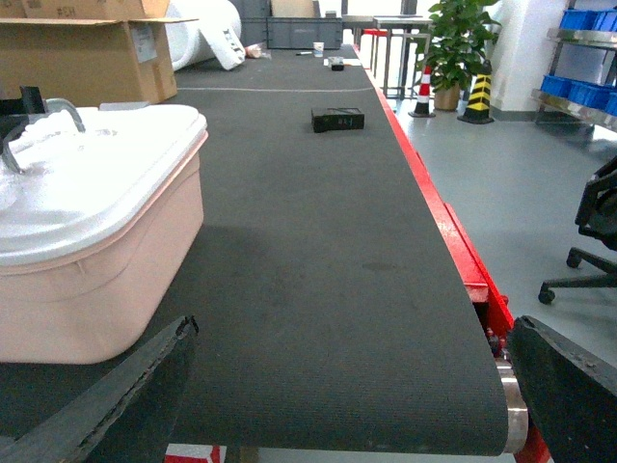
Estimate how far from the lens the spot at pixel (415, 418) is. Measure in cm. About 33.1 centimetres from the camera.
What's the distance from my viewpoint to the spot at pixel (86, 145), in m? It's roughly 0.413 metres from the lens.
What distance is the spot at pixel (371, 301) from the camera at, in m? 0.436 metres.
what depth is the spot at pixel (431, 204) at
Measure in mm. Roughly 655 millimetres from the viewpoint.
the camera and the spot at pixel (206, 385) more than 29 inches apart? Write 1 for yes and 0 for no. 0
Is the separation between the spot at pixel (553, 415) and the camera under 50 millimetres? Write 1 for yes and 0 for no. 0
